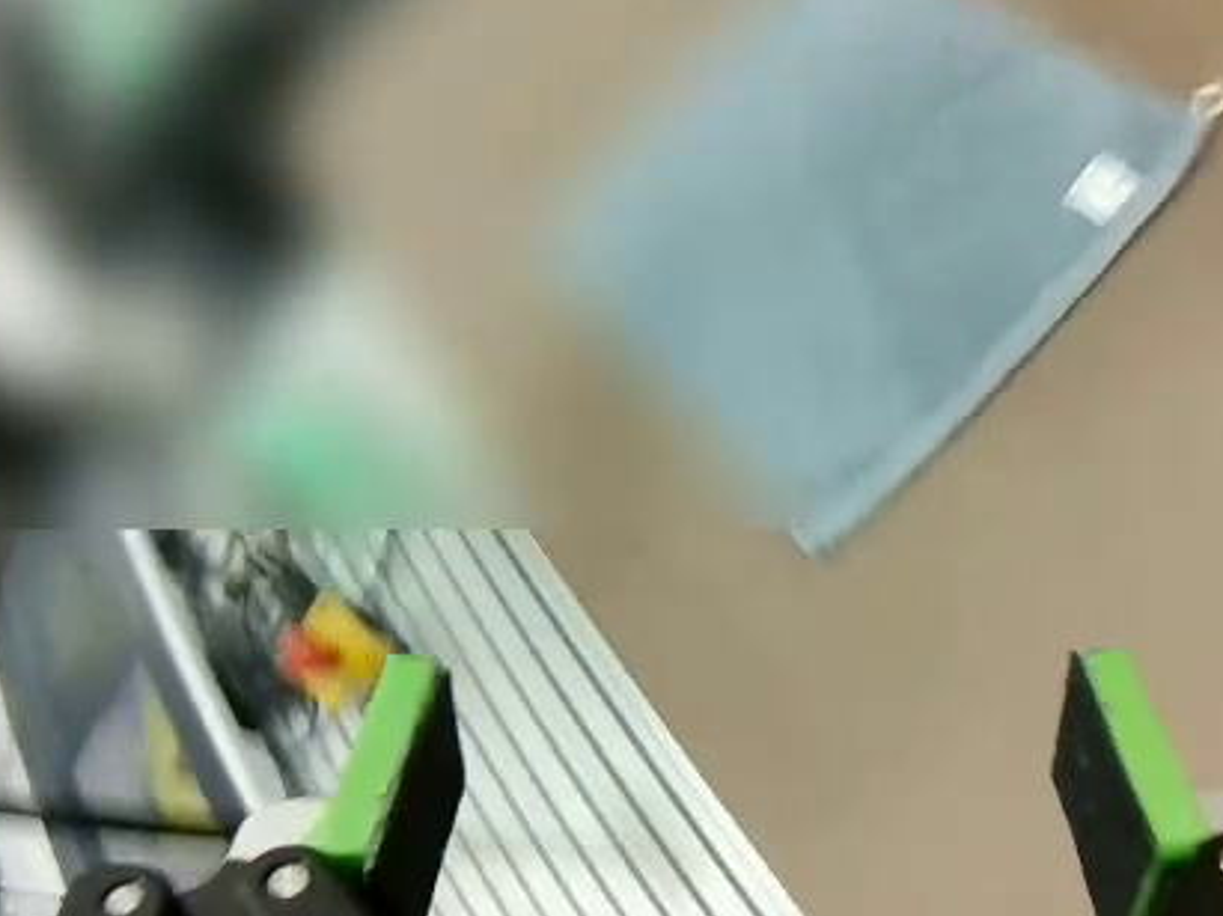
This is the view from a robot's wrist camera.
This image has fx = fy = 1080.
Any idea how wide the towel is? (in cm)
33.3 cm

